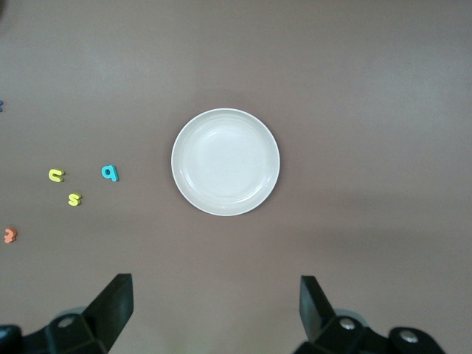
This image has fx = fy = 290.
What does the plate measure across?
19.9 cm.
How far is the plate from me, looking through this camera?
54.2 cm.
